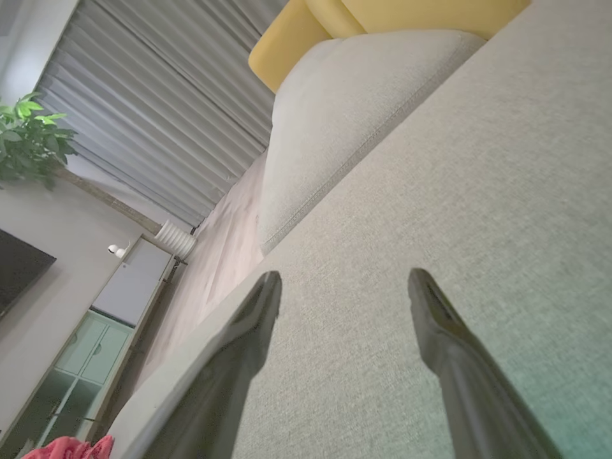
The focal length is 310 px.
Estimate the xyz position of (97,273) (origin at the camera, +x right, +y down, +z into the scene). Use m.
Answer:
(-1.736, 0.376, 2.768)

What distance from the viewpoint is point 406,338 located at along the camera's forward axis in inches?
6.42

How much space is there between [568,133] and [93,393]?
2462 millimetres

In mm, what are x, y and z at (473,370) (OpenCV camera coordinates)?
(36, 30, 62)

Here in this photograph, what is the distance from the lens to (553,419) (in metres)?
0.097

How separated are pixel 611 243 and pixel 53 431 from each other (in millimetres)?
2397

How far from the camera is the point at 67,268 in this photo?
2.626 metres

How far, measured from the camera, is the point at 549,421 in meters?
0.098

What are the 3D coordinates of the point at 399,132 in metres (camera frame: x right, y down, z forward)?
(0.103, -0.106, 0.347)

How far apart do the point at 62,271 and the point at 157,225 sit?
1025 mm

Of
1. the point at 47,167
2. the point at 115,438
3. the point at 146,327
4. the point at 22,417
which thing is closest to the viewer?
the point at 115,438

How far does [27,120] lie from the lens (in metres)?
2.844

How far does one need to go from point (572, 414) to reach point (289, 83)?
2.044 m

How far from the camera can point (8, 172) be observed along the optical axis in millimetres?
2805

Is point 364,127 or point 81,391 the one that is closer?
point 364,127

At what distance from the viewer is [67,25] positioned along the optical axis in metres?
3.177

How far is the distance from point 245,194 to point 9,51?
8.491 feet

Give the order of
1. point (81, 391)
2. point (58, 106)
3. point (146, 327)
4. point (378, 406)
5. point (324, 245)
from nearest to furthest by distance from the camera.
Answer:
point (378, 406), point (324, 245), point (81, 391), point (146, 327), point (58, 106)

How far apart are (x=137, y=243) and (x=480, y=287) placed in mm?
3161

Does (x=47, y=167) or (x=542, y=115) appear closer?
(x=542, y=115)

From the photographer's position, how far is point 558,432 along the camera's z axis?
3.70 inches

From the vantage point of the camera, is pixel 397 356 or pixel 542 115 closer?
pixel 397 356

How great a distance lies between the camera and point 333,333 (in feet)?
0.689
